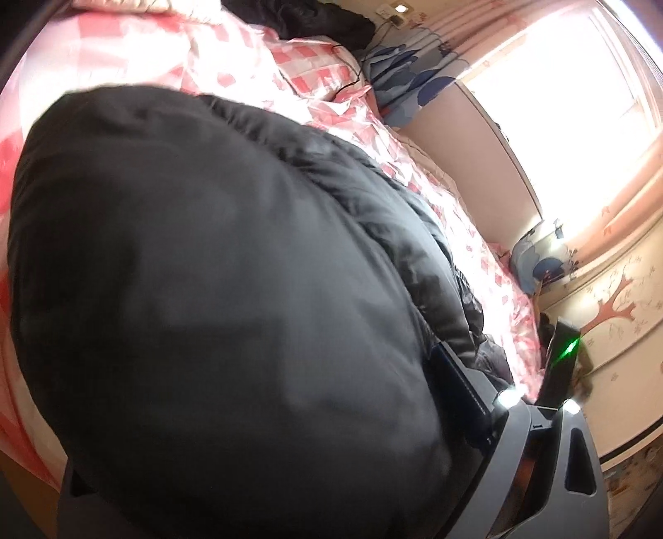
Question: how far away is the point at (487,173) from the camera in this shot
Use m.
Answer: 1.018m

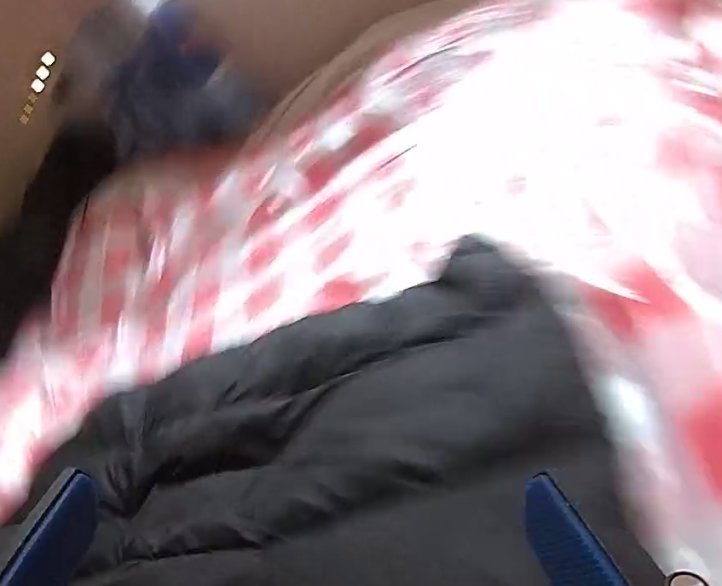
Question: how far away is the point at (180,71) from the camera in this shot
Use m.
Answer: 1.145m

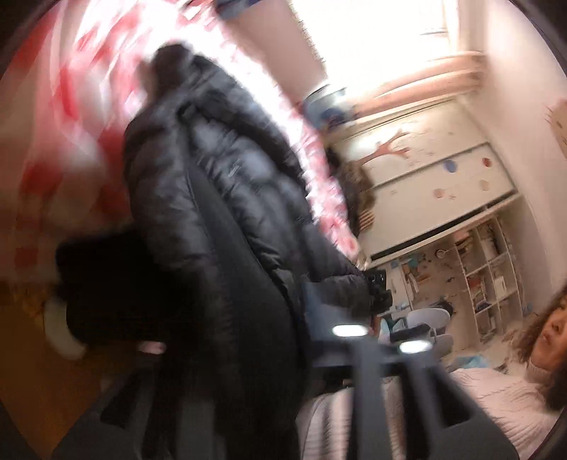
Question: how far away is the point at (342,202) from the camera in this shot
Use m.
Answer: 1.404m

